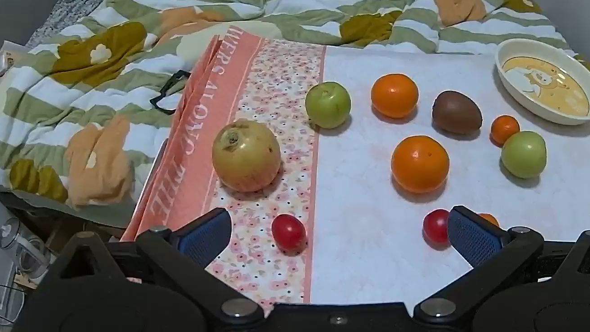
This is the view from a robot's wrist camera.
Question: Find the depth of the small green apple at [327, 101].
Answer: about 0.373 m

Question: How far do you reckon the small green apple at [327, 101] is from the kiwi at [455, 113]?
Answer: about 0.148 m

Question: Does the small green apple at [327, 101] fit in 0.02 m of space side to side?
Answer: nope

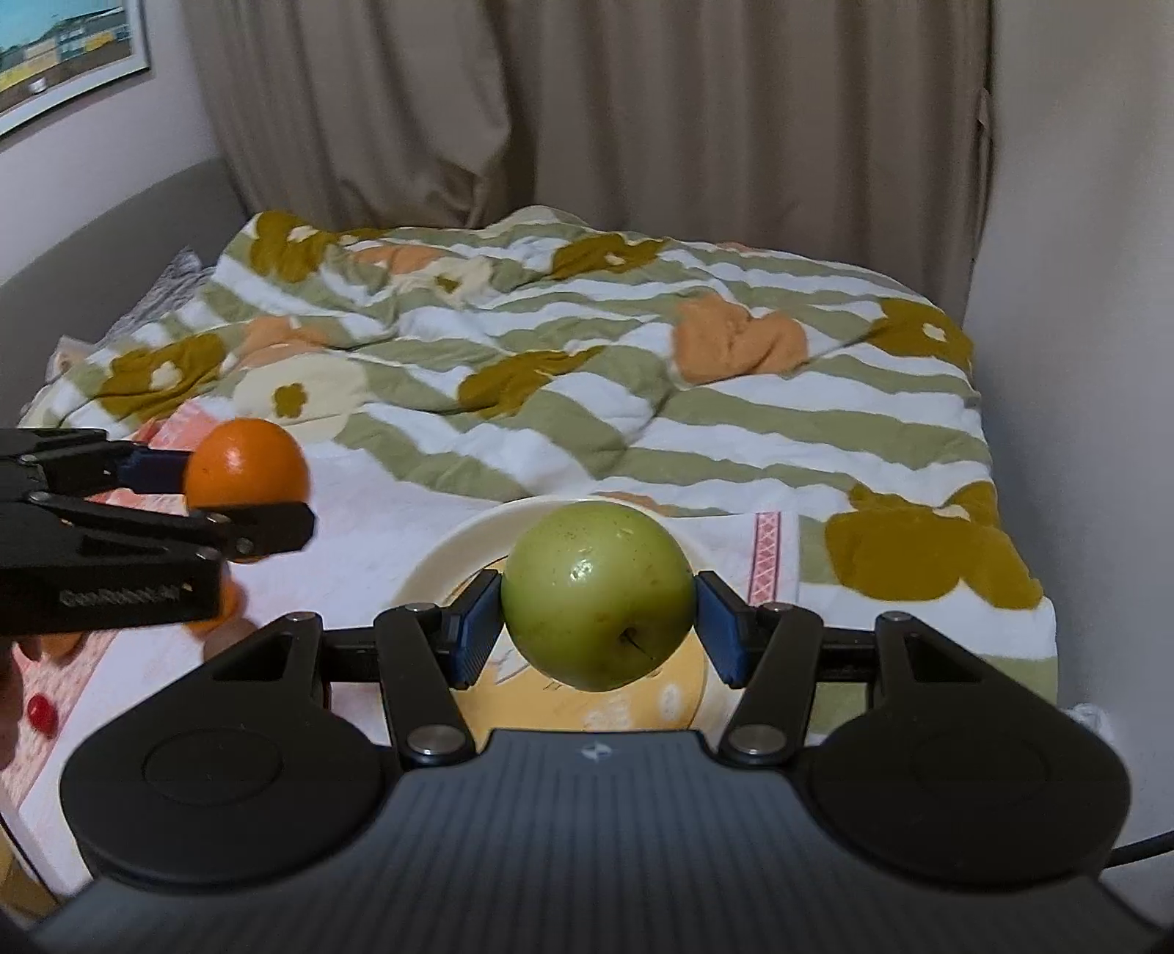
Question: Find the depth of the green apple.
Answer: about 0.119 m

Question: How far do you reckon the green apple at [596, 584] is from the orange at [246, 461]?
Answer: about 0.142 m

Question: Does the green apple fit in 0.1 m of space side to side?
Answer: yep

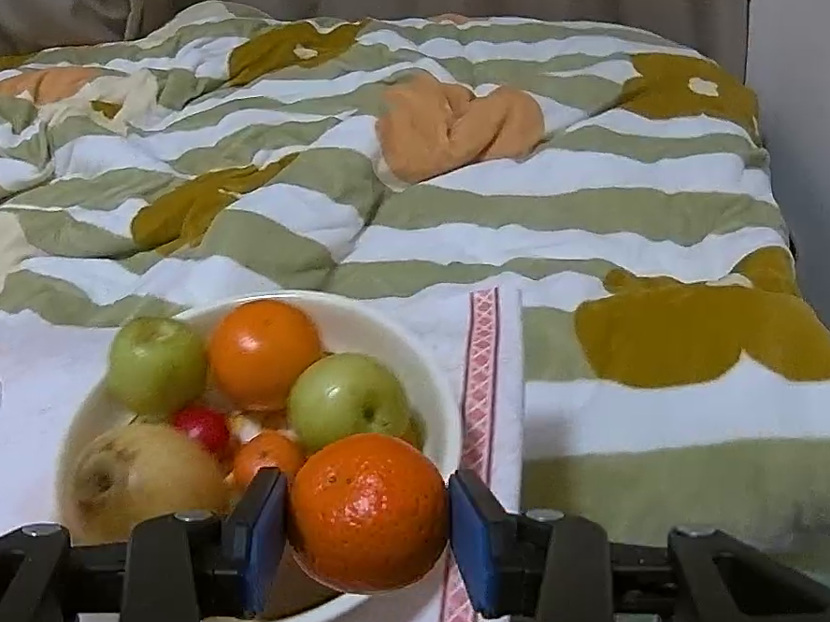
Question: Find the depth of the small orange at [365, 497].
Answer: about 0.125 m

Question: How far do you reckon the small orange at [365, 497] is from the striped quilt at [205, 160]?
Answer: about 0.867 m

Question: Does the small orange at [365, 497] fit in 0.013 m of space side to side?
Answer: nope

